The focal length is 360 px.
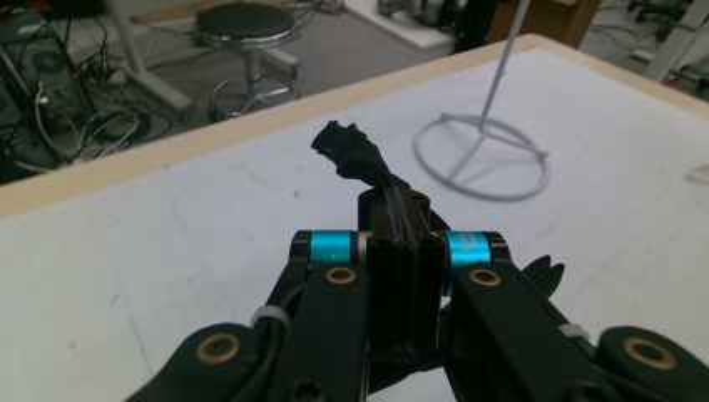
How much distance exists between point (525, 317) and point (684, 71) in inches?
107.55

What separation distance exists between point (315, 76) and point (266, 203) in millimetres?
1640

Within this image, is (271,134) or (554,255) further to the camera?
(271,134)

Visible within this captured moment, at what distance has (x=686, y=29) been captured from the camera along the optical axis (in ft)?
5.05

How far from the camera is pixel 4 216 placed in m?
0.29

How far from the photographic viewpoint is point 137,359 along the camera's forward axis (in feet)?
0.69

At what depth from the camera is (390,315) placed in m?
0.08

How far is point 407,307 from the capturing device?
8.3cm

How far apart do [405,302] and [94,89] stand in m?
1.93

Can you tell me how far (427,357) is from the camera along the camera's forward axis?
84mm

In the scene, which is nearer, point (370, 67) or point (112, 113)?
point (112, 113)

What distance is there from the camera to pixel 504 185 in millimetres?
346

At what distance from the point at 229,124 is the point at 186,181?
0.12m

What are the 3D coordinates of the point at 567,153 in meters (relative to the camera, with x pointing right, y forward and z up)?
(0.231, 0.391, 0.052)

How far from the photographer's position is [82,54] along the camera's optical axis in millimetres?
1751

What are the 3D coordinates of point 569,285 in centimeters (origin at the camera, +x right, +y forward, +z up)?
(16.1, 27.0, -6.3)

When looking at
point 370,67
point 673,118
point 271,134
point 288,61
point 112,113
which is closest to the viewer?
point 271,134
